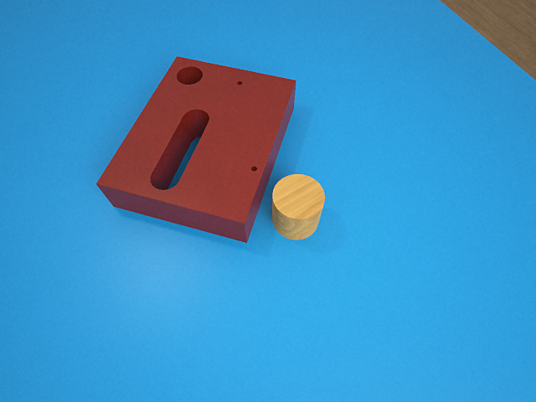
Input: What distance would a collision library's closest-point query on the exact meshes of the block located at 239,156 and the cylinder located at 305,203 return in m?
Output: 0.014 m.
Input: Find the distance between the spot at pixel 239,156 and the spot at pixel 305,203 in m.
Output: 0.075 m.
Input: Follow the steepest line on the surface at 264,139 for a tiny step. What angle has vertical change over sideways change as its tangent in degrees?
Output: 0°.
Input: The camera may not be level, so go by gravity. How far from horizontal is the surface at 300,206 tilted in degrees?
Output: 0°.
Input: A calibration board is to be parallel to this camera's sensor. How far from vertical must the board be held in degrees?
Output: 60°.
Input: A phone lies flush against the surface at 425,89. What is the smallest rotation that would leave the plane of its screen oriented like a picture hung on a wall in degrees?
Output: 90°.
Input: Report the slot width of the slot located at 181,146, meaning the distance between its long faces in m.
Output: 0.026 m.
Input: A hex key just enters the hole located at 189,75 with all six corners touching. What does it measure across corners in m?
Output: 0.027 m.
